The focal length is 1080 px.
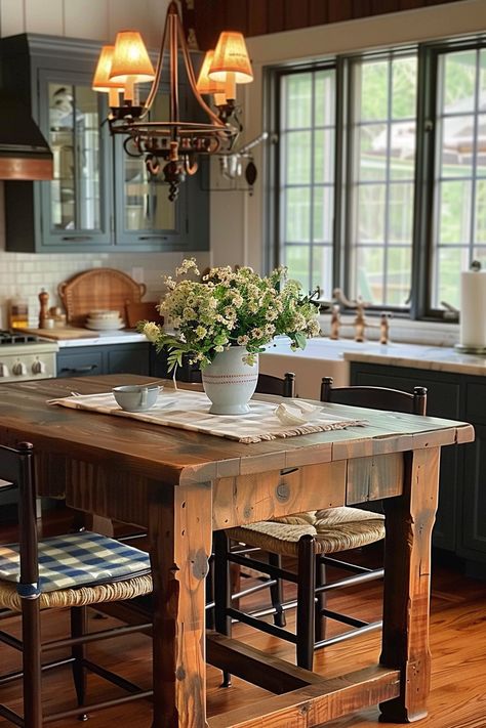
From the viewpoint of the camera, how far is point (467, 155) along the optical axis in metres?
5.68

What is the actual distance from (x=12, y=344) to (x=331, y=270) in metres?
1.96

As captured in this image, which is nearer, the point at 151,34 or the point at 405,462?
the point at 405,462

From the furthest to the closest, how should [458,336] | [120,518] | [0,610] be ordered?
[458,336], [0,610], [120,518]

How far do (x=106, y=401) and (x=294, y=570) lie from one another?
1683 millimetres

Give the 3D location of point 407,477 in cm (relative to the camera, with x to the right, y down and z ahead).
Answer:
(50, 35, 329)

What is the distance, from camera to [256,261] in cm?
670

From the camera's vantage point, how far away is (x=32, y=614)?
286 centimetres

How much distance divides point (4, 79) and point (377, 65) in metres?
2.10

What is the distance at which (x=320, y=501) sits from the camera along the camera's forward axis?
308 centimetres

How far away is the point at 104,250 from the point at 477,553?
2829 millimetres

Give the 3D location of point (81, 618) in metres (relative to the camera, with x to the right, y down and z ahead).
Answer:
(-0.54, 0.85, 3.59)

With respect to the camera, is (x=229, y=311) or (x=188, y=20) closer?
(x=229, y=311)

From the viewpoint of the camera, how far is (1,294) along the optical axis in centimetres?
629

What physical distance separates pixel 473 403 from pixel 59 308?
278 cm

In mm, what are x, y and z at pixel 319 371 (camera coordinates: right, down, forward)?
(384, 36, 5422)

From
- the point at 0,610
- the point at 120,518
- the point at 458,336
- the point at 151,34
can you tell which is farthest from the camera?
the point at 151,34

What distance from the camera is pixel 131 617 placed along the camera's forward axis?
12.4 ft

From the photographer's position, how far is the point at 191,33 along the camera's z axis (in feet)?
22.4

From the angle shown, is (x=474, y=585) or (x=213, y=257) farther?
(x=213, y=257)

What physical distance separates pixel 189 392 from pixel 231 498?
42.0 inches

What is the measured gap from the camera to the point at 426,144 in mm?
5797

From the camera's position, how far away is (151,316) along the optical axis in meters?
6.81
